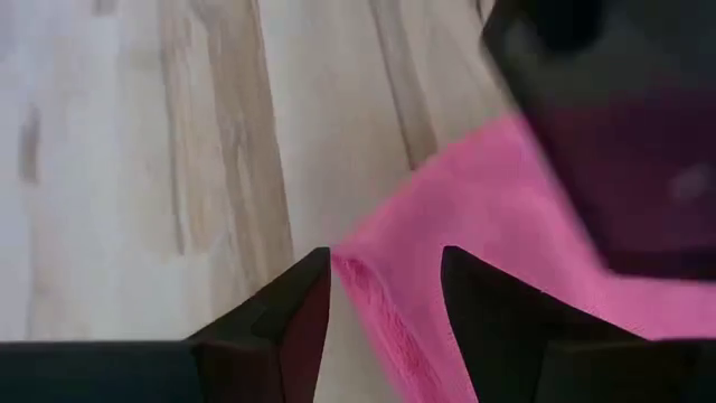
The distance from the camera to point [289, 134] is 8.1 in.
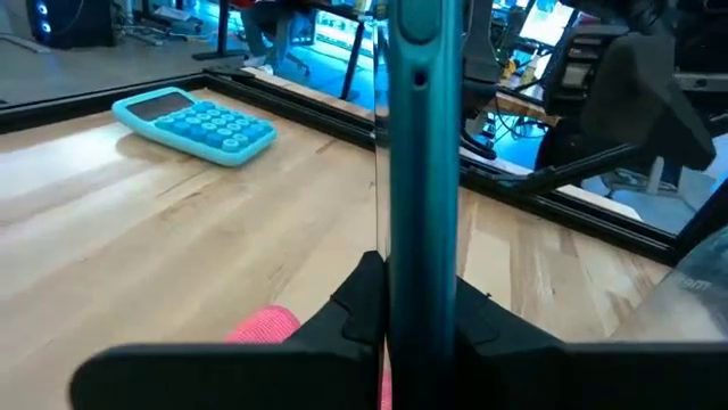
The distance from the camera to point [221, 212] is 13.5 in.
